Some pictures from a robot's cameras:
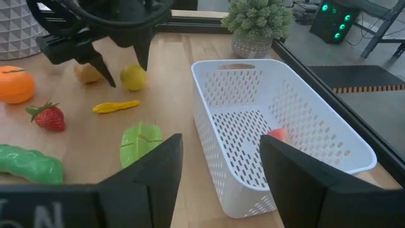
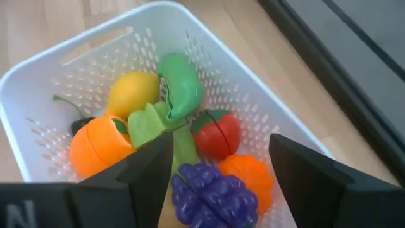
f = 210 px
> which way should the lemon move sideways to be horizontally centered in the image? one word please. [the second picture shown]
right
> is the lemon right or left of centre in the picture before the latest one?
left
